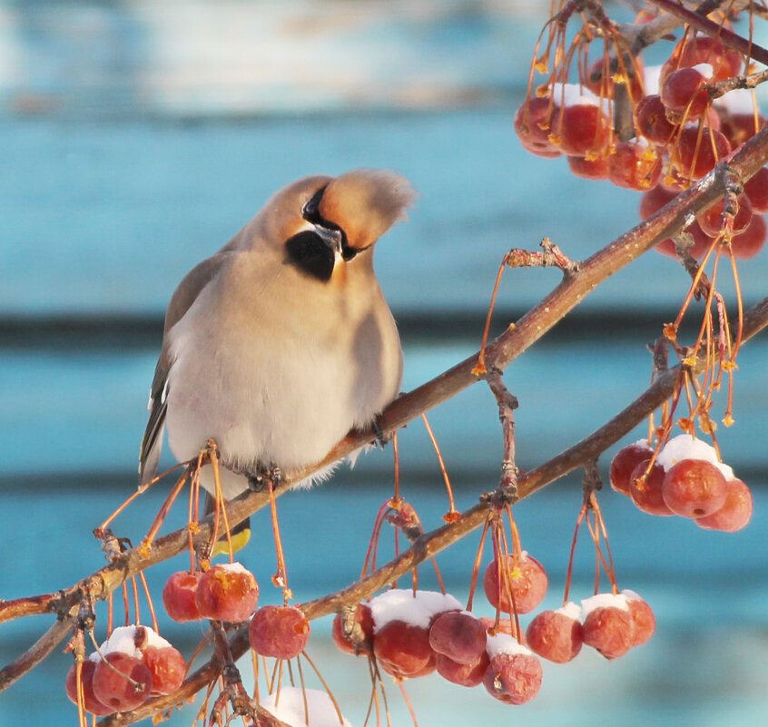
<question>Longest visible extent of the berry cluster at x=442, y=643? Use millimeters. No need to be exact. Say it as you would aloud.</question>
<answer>Forty millimetres.</answer>
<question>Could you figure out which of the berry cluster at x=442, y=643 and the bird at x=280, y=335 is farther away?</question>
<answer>The bird.</answer>
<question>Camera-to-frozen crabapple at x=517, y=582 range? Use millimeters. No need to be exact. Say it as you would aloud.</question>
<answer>Three hundred thirteen millimetres.</answer>
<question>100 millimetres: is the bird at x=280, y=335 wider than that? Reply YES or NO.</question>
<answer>NO.</answer>
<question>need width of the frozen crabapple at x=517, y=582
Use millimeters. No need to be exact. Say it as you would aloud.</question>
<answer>Eleven millimetres.</answer>
